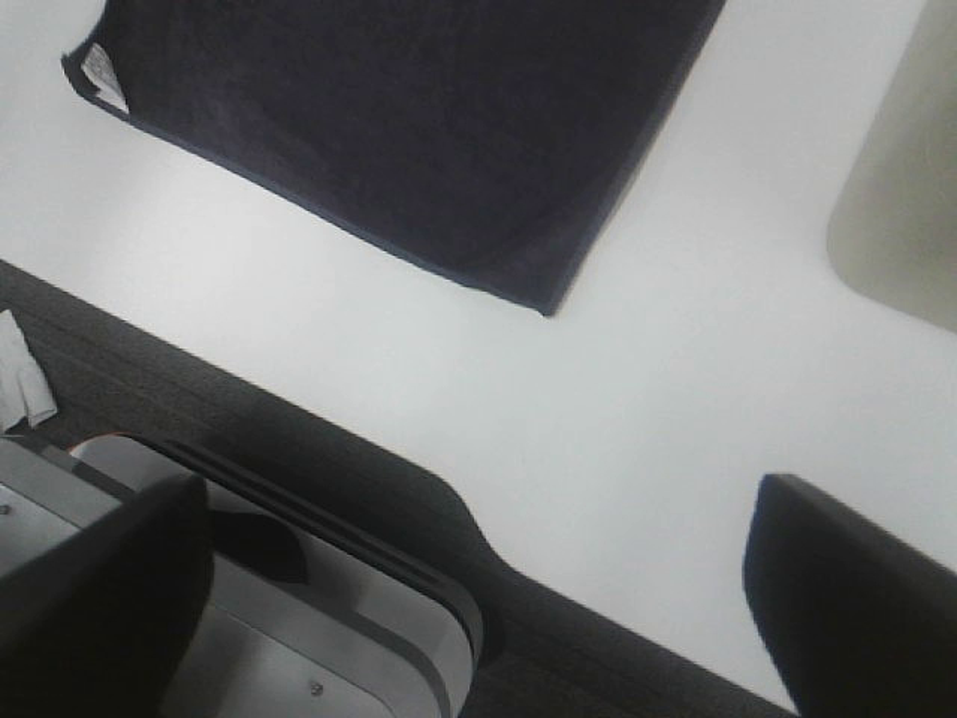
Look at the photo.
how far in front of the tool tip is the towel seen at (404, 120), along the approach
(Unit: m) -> Estimated 0.328 m.
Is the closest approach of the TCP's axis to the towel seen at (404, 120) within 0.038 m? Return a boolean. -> False
